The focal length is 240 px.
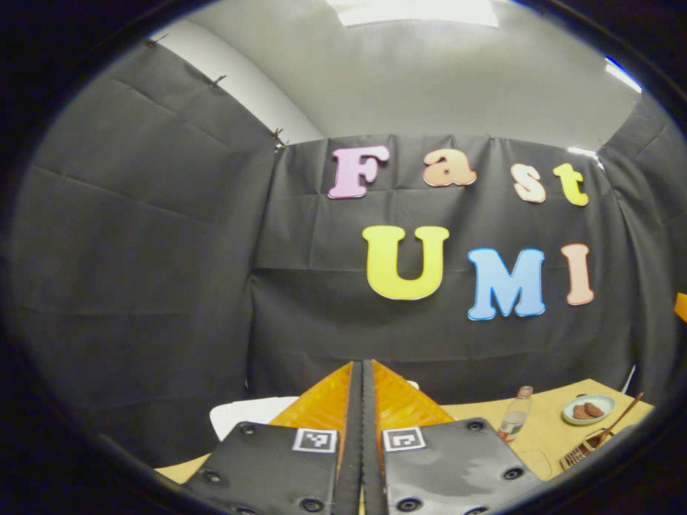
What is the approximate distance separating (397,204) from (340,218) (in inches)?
10.33

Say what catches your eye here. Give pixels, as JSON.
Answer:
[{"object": "white rice cooker", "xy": [241, 416]}, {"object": "bottle", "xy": [515, 414]}, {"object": "holder", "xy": [580, 456]}]

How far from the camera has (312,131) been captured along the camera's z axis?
298.6 cm

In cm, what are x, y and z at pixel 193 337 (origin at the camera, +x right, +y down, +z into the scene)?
(-59.2, 34.7, 73.9)

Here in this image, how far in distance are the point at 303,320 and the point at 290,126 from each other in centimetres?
273.1

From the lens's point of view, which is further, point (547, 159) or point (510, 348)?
point (547, 159)

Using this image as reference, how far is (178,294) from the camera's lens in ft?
2.353

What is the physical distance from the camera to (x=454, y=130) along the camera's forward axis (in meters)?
2.467

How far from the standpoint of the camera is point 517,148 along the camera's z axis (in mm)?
913

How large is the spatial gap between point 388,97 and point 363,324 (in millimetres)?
2874

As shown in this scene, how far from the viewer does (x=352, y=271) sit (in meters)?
0.944

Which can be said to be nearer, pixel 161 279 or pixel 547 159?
pixel 161 279

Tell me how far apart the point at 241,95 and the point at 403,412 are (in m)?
2.754

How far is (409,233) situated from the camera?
92.6cm

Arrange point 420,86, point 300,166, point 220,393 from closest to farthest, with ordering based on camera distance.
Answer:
1. point 220,393
2. point 300,166
3. point 420,86

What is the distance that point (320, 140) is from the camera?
1290 millimetres

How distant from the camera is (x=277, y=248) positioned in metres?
1.087

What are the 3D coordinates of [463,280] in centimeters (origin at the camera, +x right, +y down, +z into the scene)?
(45.6, 9.9, 81.2)
